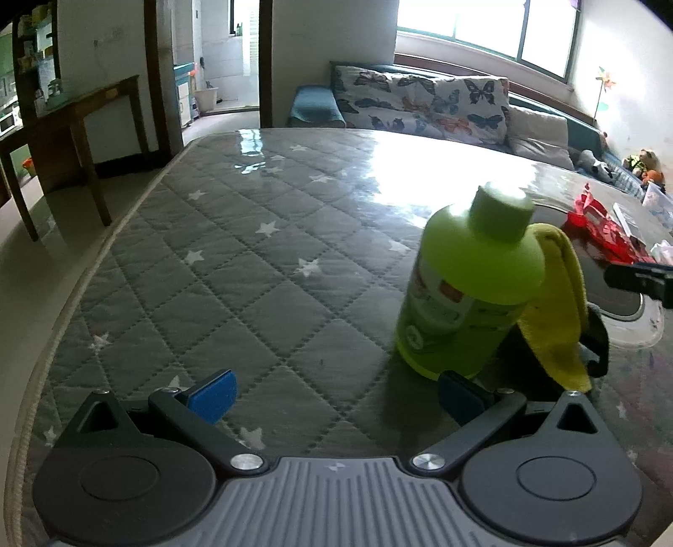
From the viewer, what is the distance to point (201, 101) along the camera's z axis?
9.559ft

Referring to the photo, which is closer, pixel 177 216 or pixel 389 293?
pixel 389 293

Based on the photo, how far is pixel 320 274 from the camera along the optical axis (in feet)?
0.82

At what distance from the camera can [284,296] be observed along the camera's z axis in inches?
9.15

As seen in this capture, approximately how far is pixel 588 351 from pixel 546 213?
282 mm

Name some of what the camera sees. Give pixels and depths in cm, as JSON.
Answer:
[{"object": "green bottle", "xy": [466, 290], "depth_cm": 12.8}]

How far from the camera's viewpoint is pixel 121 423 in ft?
0.21

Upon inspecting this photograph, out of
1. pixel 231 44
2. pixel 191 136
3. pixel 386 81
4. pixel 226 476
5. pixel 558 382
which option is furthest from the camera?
pixel 231 44

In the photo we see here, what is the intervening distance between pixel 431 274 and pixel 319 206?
0.692ft

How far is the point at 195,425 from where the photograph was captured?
0.241 ft

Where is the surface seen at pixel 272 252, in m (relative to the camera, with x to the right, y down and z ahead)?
(-0.057, -0.039, 0.266)

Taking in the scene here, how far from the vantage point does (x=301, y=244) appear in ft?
0.90

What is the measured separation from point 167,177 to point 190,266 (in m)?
0.22

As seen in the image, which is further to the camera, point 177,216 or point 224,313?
point 177,216

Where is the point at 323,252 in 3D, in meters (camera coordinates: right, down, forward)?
(-0.013, -0.040, 0.270)

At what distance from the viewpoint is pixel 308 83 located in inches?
62.89

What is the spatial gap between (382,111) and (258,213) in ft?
5.01

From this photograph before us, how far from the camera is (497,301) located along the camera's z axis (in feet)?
0.41
